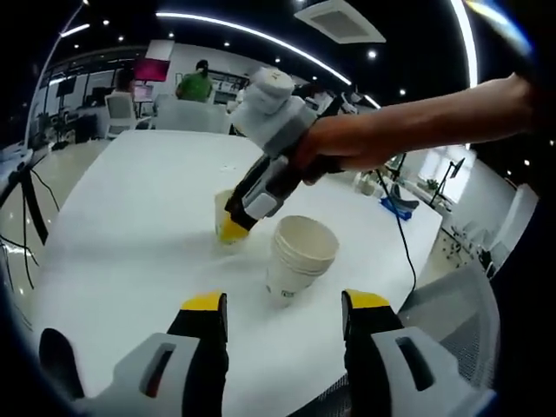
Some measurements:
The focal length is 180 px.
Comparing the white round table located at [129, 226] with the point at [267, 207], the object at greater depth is the white round table located at [129, 226].
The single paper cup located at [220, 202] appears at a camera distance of 25.0 cm.
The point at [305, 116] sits 15.4 cm from the camera.
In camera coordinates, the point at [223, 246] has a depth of 29.3 cm.
